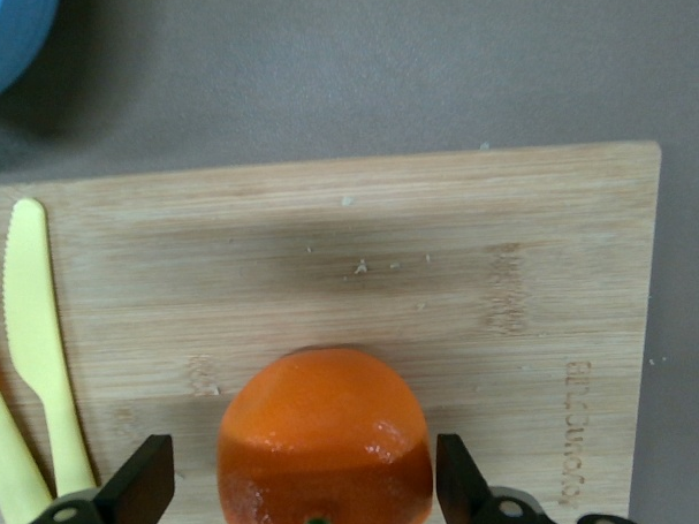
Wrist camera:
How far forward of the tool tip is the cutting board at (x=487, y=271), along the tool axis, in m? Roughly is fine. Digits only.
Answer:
0.01
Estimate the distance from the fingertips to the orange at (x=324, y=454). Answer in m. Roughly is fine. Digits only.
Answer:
0.04
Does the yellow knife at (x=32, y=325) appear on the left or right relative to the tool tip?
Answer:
left
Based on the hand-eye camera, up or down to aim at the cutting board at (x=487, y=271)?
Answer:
up
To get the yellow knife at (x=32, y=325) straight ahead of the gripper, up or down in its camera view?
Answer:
up
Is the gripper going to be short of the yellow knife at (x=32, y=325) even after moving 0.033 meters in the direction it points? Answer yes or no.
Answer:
no
